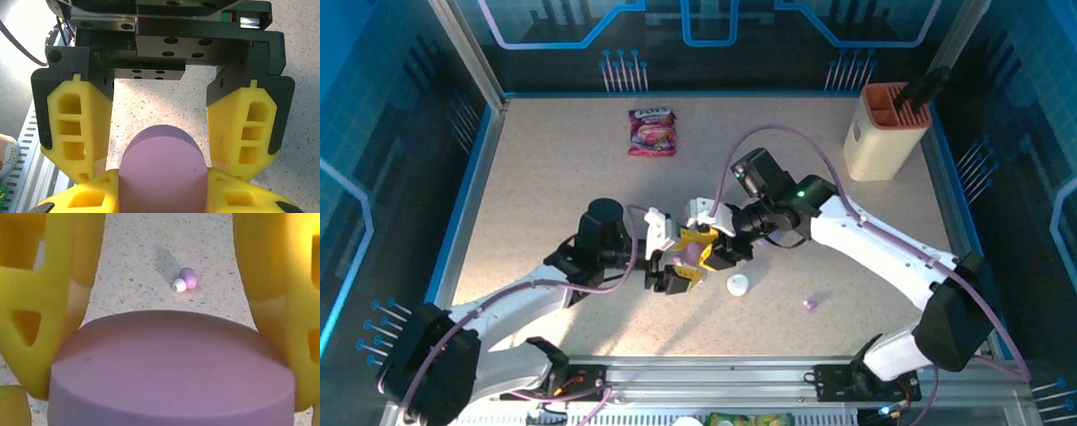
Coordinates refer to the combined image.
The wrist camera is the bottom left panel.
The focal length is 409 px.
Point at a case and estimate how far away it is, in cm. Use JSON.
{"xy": [172, 400], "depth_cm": 5.2}
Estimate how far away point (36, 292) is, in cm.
6.2
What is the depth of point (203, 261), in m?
0.407
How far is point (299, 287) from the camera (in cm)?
6.3
